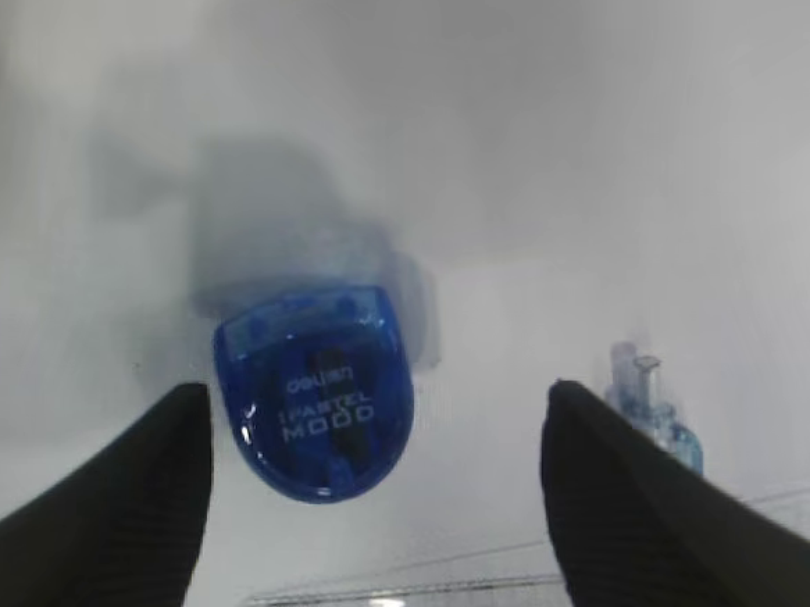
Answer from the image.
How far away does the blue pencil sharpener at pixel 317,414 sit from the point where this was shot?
About 0.128 meters from the camera.
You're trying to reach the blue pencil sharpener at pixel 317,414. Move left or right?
Going by the photo, left.
